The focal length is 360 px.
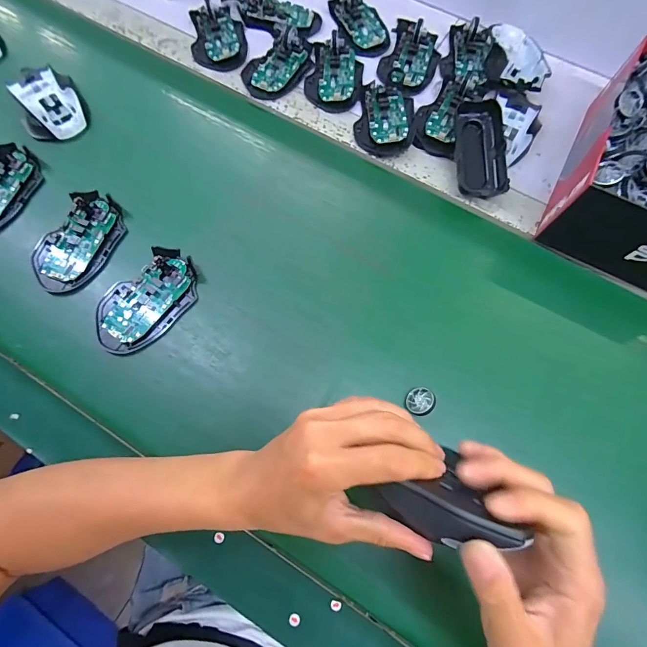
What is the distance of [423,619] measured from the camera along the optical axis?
293 mm

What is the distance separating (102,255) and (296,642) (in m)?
0.403

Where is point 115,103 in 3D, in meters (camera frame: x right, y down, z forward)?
(-0.264, -0.278, 0.451)

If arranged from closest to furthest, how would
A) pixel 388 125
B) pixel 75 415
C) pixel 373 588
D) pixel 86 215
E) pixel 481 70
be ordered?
pixel 373 588 < pixel 75 415 < pixel 86 215 < pixel 388 125 < pixel 481 70

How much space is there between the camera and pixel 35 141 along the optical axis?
1.410ft

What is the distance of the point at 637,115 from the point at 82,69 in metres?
0.654

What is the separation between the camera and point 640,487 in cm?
34.1

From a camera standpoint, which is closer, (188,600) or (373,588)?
(373,588)

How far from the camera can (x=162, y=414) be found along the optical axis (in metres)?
0.337

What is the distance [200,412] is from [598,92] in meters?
0.629

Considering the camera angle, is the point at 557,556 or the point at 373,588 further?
the point at 373,588

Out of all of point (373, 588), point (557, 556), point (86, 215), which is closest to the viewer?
point (557, 556)

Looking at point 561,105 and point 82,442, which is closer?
point 82,442

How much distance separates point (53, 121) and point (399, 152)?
0.416m

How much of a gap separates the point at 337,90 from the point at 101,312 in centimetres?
38.7

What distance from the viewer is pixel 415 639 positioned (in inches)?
11.28

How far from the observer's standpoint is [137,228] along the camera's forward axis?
0.400 m

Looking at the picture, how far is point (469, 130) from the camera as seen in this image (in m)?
0.425

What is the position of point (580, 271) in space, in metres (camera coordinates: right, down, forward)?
(0.285, -0.058, 0.396)

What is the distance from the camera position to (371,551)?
312 millimetres

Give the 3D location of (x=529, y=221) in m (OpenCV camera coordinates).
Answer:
(0.237, -0.117, 0.410)

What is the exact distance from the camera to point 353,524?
0.216 metres

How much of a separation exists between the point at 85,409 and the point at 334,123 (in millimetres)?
426
